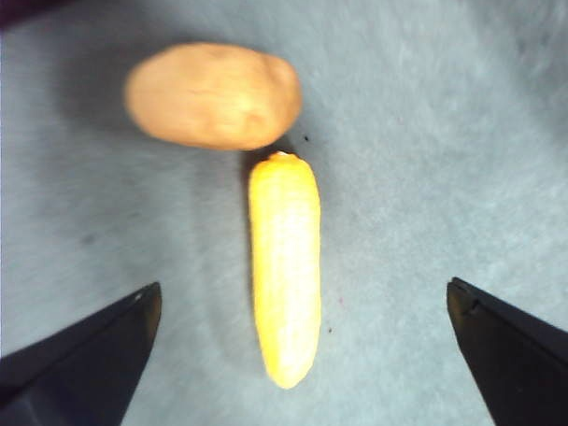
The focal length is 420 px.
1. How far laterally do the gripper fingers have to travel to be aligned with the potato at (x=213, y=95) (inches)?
1.9 to the left
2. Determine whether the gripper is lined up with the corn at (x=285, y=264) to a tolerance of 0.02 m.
Nope
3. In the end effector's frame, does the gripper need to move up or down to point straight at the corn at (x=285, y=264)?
down
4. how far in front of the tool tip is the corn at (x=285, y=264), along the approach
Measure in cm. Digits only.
9.8
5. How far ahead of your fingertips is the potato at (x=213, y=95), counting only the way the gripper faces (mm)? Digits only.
111
